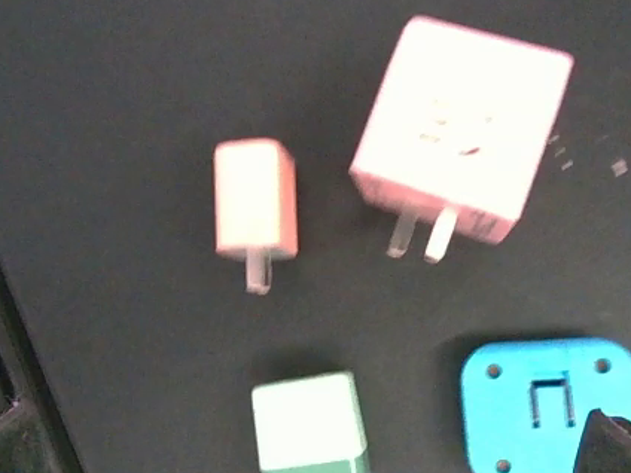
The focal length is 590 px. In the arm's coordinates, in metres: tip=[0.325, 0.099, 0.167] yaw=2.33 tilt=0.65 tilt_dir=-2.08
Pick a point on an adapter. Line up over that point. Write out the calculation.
Adapter: pixel (463, 115)
Spot straight below the gripper: (397, 387)
Error right in the image ≈ 0.029 m
Error up in the image ≈ 0.096 m
Image right, in the arm's axes = (cos(yaw), sin(yaw)) = (cos(2.33), sin(2.33)) = (-0.688, 0.725)
Image up, in the arm's axes = (-sin(yaw), cos(yaw)) = (-0.725, -0.688)
Move = error right × image right + error up × image up = 0.029 × (-0.688, 0.725) + 0.096 × (-0.725, -0.688) = (-0.090, -0.045) m
Goal = tip + move = (0.325, 0.099) + (-0.090, -0.045) = (0.235, 0.054) m
Distance to move = √((-0.090)² + (-0.045)²) = 0.101 m
Lined up to begin with (within 0.02 m)? 0.101 ≥ 0.02, so no
